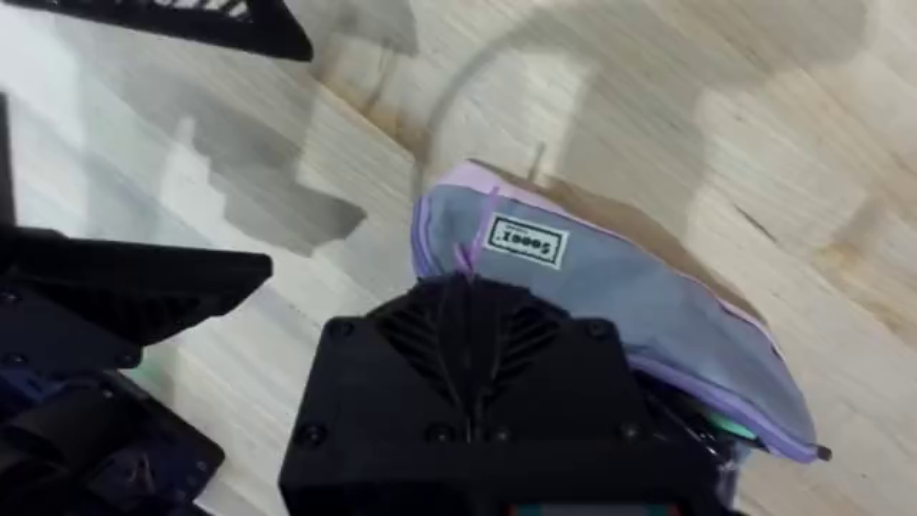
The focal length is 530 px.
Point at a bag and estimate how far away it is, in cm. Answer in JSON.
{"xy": [645, 310], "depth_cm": 23.8}
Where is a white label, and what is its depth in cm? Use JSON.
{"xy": [526, 240], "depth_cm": 25.5}
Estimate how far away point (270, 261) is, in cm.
23.6
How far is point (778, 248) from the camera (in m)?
0.287
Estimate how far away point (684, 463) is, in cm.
10.1
